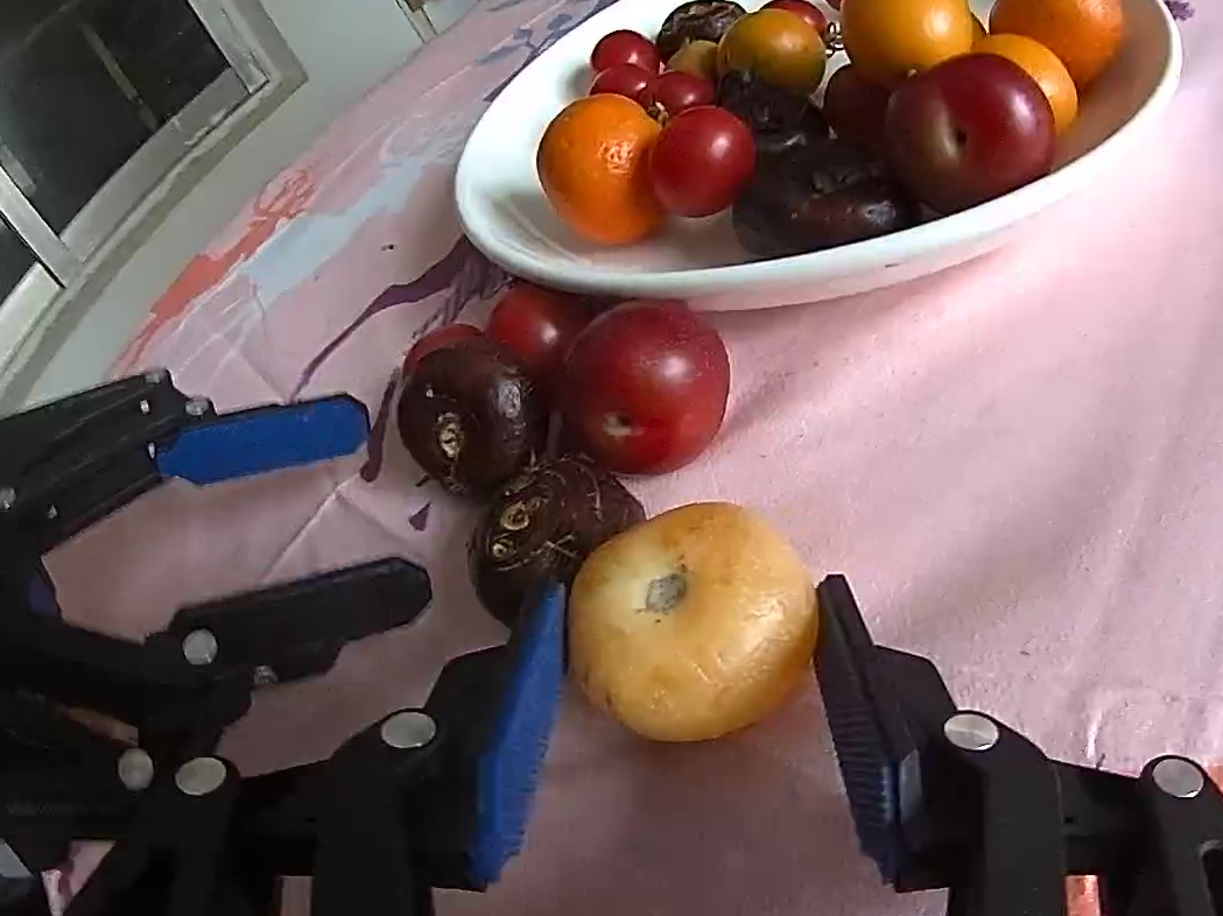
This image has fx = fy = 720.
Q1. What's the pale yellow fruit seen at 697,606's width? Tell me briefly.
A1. That'd be about 1.7 in.

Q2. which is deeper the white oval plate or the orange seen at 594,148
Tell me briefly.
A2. It would be the white oval plate.

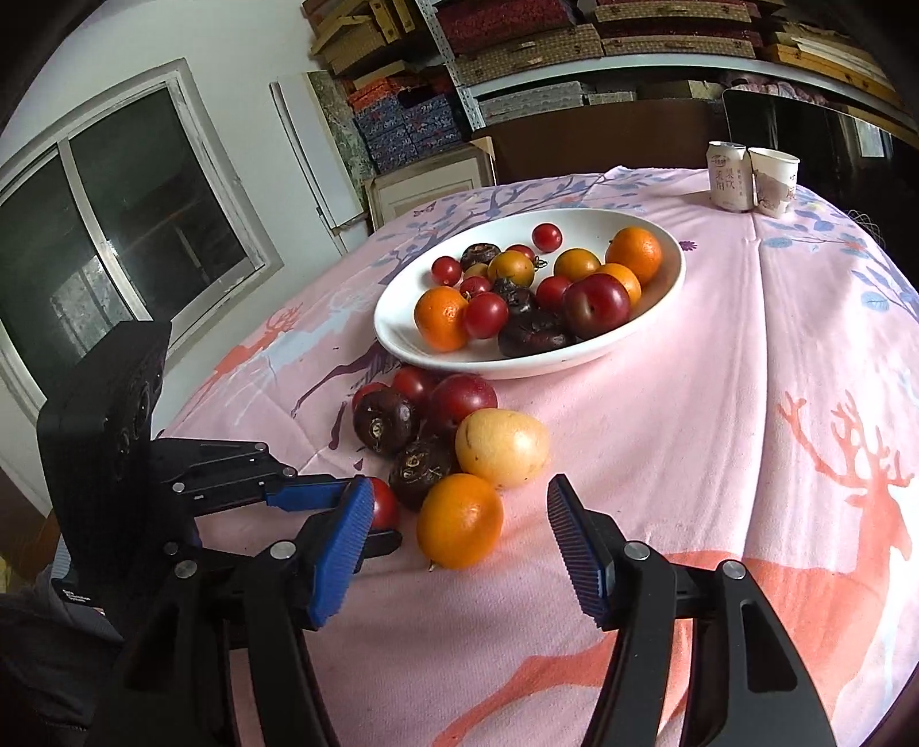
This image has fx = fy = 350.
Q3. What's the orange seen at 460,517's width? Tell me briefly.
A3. That'd be about 1.3 in.

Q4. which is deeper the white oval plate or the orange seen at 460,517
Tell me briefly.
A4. It would be the white oval plate.

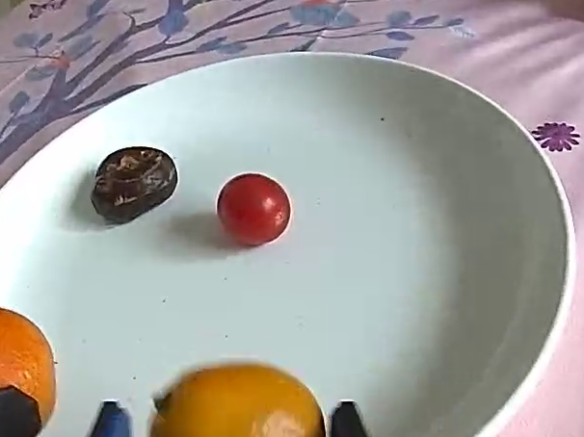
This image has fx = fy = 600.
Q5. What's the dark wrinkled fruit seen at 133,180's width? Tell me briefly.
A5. That'd be about 1.7 in.

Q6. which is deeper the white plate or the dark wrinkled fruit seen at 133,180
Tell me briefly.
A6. It would be the dark wrinkled fruit.

